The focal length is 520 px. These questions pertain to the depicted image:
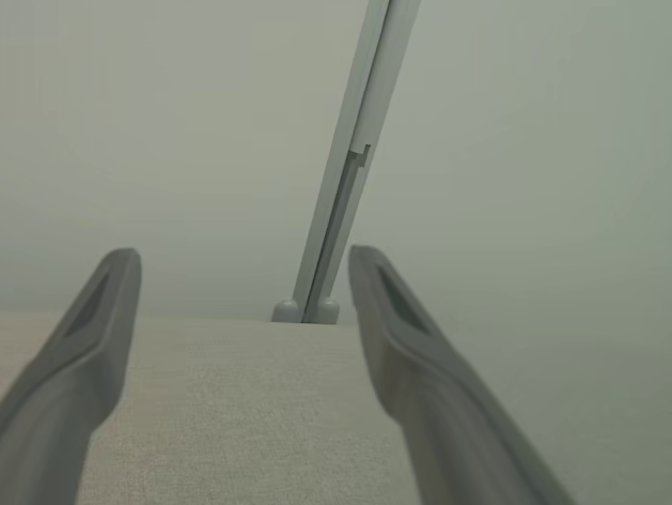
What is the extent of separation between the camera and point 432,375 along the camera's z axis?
0.08 meters

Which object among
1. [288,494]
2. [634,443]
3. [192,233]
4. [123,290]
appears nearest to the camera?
[123,290]

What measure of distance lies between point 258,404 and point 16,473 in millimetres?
342

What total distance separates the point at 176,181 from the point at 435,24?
41.8 centimetres

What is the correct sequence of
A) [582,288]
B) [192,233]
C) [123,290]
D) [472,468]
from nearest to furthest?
[472,468]
[123,290]
[192,233]
[582,288]

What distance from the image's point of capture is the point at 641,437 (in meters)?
0.52

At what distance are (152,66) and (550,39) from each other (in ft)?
1.92

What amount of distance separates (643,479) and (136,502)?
1.287ft

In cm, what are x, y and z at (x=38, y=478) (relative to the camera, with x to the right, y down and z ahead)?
(-3.7, 2.9, 6.2)

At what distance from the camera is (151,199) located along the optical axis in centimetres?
67.5

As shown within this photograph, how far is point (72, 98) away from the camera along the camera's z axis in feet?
1.91

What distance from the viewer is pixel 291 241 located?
0.79m

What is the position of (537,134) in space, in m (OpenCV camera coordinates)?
(0.318, -0.189, 0.877)

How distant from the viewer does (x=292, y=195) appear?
75.8 centimetres

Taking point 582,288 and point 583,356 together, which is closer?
point 583,356

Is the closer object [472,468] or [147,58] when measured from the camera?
[472,468]

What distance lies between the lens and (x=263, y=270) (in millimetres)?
795

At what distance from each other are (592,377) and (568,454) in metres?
0.18

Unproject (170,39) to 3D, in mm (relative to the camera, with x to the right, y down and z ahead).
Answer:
(-198, -259, 601)

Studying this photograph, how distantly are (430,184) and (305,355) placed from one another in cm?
45.4

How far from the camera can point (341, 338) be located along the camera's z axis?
1.727ft

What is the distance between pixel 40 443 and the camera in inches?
2.55

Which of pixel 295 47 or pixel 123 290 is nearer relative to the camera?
pixel 123 290
